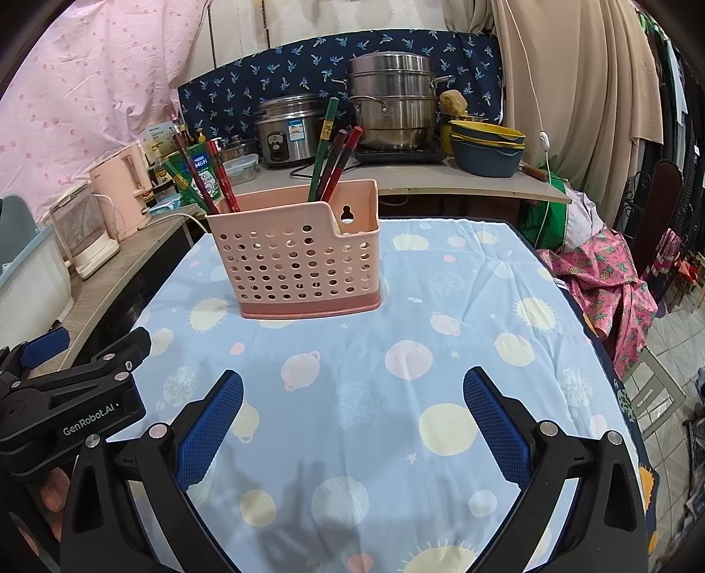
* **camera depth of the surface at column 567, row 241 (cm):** 67.1
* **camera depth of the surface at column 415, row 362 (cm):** 26.7
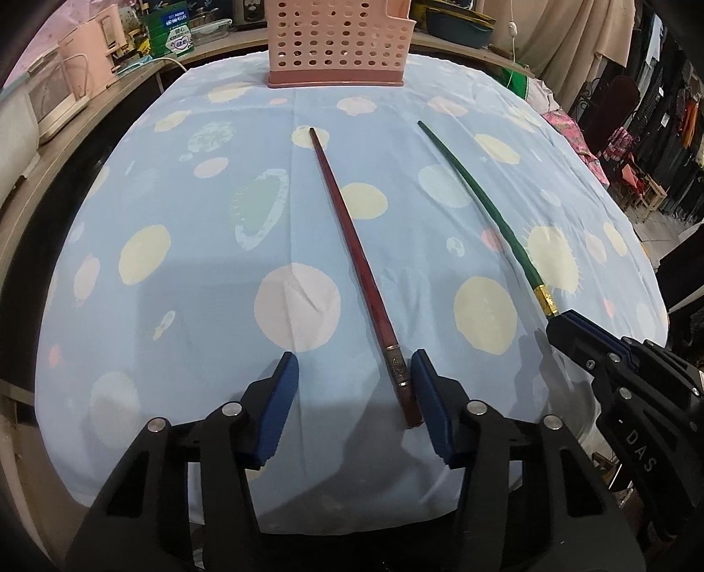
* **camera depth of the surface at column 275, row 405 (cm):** 8.5
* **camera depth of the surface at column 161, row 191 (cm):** 16.9
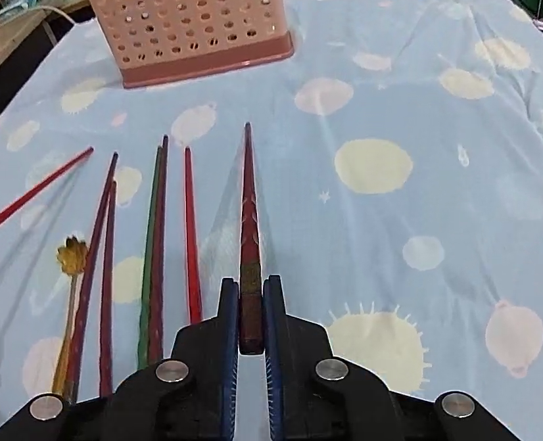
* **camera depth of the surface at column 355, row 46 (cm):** 36.0
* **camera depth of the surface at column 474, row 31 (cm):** 35.1
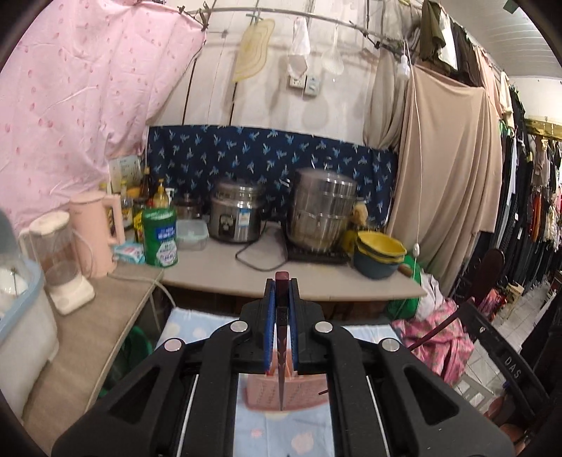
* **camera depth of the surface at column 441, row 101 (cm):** 85.7
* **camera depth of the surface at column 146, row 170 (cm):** 88.4
